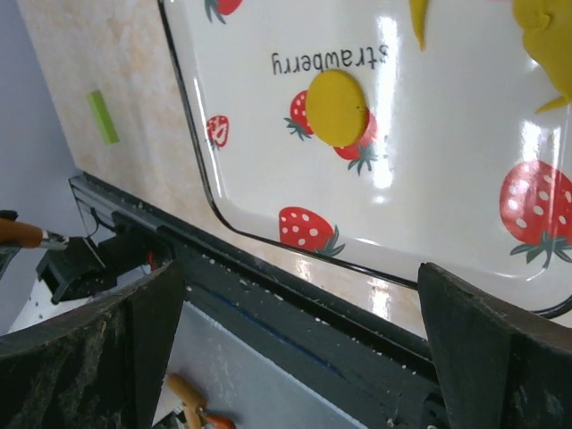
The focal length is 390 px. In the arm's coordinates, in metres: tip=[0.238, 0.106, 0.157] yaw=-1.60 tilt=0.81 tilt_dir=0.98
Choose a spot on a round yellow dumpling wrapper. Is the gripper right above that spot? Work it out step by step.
Round yellow dumpling wrapper: pixel (335, 103)
Where the gripper would land: (451, 174)
Offset right in the picture ≈ -0.090 m
Offset up in the picture ≈ 0.032 m
Picture right, in the arm's axes = (cos(yaw), sin(yaw)) = (cos(-1.60), sin(-1.60)) = (-0.029, -1.000)
Picture up, in the arm's axes = (-sin(yaw), cos(yaw)) = (1.000, -0.029)
Move = offset right × picture right + offset up × picture up = -0.090 × (-0.029, -1.000) + 0.032 × (1.000, -0.029) = (0.035, 0.089) m
Target = tip + move = (0.238, 0.106) + (0.035, 0.089) = (0.273, 0.195) m
Distance to move = √(0.035² + 0.089²) = 0.096 m
Lined up (within 0.02 m)? 0.096 ≥ 0.02, so no
